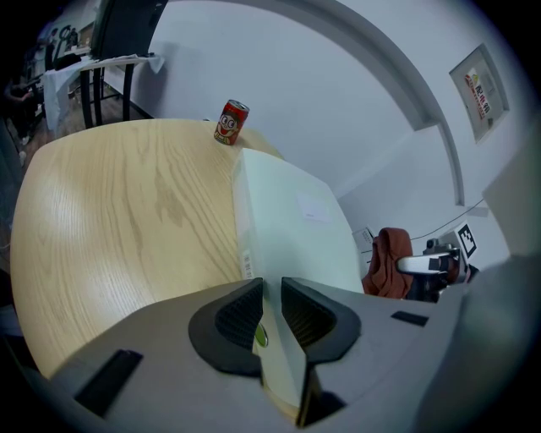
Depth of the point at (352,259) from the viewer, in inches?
From the lens, the point at (352,259) is about 7.3 in away.
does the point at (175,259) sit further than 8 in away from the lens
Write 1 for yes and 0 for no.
0
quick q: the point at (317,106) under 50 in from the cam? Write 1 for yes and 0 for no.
1
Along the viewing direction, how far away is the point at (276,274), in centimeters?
The camera is separated from the point at (276,274) by 11.5 cm.
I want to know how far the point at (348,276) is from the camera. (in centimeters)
The estimated depth of the point at (348,276) from the camera is 15.9 cm.
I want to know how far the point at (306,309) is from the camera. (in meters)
The point at (306,309) has a depth from the camera of 0.069 m.
